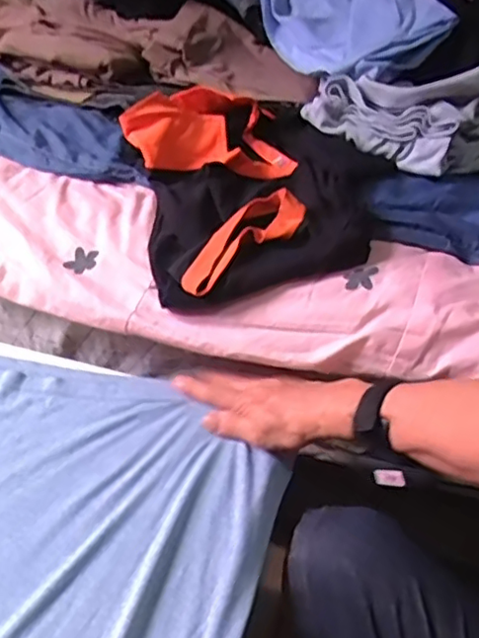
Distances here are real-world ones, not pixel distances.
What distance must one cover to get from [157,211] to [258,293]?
15.0 centimetres

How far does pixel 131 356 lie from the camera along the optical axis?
2.298ft

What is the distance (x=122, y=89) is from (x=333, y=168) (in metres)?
0.320

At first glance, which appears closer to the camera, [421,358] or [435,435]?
[435,435]

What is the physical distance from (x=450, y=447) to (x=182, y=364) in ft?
1.111

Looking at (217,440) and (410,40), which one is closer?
(217,440)

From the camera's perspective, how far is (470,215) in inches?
25.97

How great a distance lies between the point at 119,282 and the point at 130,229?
63 millimetres

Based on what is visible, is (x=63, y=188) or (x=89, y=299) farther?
(x=63, y=188)

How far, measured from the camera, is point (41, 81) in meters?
0.856

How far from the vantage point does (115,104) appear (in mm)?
791

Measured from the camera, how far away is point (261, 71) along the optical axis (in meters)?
0.884

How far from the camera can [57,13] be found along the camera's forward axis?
0.939 m

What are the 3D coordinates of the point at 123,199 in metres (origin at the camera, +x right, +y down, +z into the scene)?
(-0.126, -0.131, 0.696)

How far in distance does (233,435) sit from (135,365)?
0.176 metres

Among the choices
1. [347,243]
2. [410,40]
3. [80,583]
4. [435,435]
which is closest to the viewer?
[435,435]

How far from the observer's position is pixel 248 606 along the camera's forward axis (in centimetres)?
48.6

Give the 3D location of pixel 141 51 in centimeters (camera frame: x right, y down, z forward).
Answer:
(-13.1, -35.7, 86.1)

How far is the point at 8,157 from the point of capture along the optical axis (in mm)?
737

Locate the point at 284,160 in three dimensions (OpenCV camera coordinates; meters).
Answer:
(0.051, -0.178, 0.710)

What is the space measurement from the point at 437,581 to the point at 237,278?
1.042 ft

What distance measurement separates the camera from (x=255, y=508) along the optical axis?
545 millimetres

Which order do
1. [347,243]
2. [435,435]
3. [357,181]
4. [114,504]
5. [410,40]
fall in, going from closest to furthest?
[435,435]
[114,504]
[347,243]
[357,181]
[410,40]
